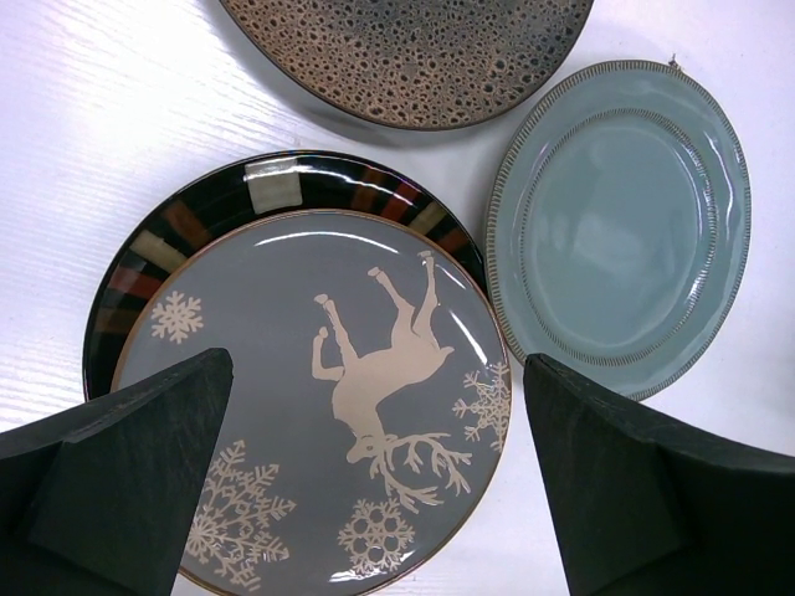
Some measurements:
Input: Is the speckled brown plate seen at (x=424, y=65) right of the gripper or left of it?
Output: right
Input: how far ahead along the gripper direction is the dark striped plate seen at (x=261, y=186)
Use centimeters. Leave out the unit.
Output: 11.5
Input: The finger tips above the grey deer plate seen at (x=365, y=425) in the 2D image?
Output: Yes
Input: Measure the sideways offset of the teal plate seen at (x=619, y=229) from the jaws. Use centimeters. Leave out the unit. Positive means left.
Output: -15.8
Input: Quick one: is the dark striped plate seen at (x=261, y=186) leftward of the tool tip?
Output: Yes
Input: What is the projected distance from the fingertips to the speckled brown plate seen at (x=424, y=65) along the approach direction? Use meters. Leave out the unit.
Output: 0.196
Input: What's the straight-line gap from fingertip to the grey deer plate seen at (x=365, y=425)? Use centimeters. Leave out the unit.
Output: 13.8
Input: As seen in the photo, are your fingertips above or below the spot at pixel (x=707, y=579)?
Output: Above
